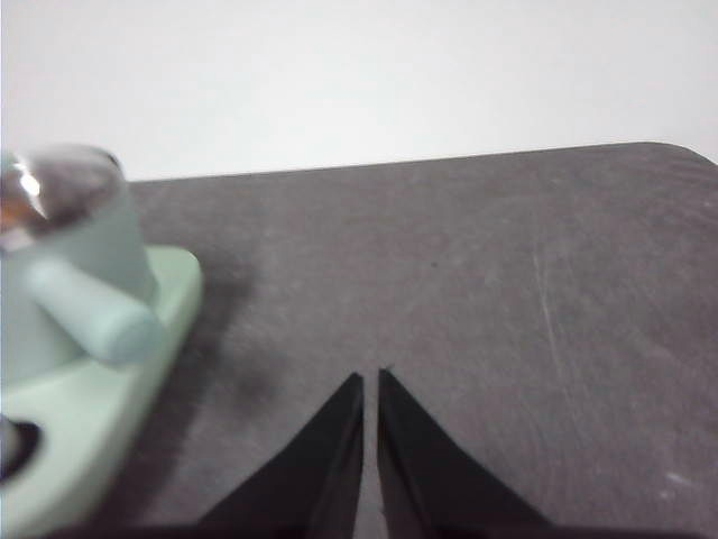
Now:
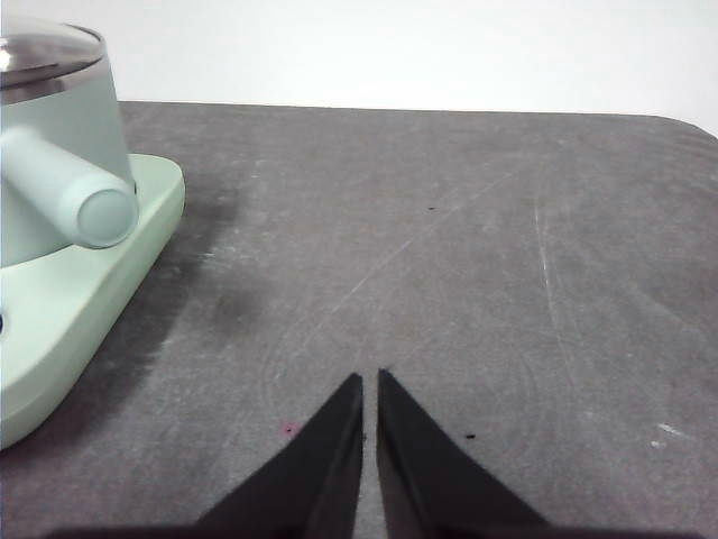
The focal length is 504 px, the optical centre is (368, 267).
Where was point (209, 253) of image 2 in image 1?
[227, 333]
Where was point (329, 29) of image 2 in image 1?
[323, 97]
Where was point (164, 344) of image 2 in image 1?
[190, 432]
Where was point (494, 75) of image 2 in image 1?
[484, 122]
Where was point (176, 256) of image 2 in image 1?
[197, 339]
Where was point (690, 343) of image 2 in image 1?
[693, 385]
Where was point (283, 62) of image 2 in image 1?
[283, 131]
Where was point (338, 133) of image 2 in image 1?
[340, 193]
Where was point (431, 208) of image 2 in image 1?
[434, 264]
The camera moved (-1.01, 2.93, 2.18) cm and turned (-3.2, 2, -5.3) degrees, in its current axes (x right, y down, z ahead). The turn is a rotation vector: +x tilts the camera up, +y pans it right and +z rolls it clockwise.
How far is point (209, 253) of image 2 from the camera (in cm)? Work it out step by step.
In image 1: (227, 333)
Lens distortion: small
With the camera's turn undone = (227, 333) rotated by (3.2, -2, 5.3) degrees = (204, 291)
Shift in y = 291 - 253 = 38 px
Pixels from centre = 291 - 267 = 24 px
Depth = (focal length * move down - pixels from centre * move ahead) / shift = (504 * 2.93 - 24 * 2.18) / 38 = (1476.72 - 52.32) / 38 = 1424.4 / 38 = 37.5 cm
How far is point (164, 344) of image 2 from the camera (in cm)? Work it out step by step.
In image 1: (190, 432)
Lens distortion: small
With the camera's turn undone = (190, 432) rotated by (3.2, -2, 5.3) degrees = (160, 386)
Shift in y = 386 - 344 = 42 px
Pixels from centre = 386 - 267 = 119 px
Depth = (focal length * move down - pixels from centre * move ahead) / shift = (504 * 2.93 - 119 * 2.18) / 42 = (1476.72 - 259.42) / 42 = 1217.3 / 42 = 29.0 cm
